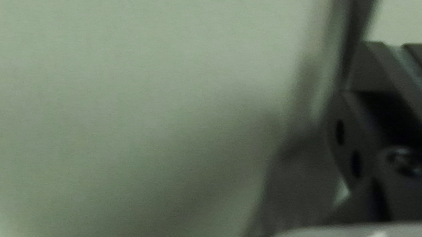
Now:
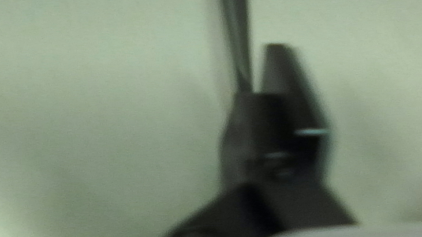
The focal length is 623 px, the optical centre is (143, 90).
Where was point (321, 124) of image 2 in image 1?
on the gripper
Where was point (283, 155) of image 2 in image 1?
on the gripper
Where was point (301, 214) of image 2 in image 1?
on the gripper
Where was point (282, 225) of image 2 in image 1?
on the gripper
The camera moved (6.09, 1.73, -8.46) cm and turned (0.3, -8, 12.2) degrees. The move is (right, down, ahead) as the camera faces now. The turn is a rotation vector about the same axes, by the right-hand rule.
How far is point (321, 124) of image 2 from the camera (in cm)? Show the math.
In image 1: it moves with the camera, so can't triangulate
Depth by eye ~ 11.9 cm
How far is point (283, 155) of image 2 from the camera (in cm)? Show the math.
In image 1: it moves with the camera, so can't triangulate
Depth by eye ~ 11.7 cm
